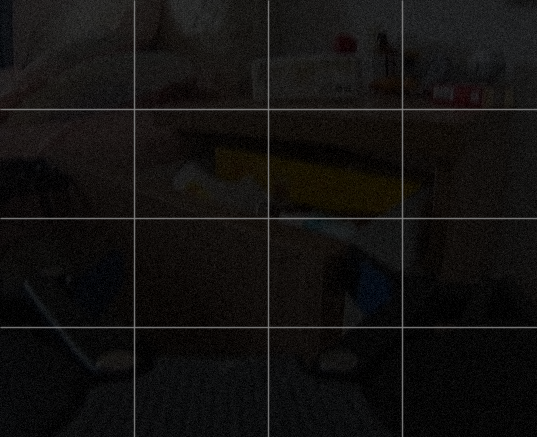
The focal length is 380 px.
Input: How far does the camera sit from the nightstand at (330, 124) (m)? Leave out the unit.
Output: 0.301
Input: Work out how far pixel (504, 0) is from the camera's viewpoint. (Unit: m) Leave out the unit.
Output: 0.492
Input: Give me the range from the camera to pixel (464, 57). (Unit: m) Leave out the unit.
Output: 0.588
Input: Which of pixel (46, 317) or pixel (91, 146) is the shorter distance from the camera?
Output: pixel (46, 317)
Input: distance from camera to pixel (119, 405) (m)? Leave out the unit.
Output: 0.049
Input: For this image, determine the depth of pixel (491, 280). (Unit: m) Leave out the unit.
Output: 0.085
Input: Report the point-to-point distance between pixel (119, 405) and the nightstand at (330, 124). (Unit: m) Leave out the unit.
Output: 0.282
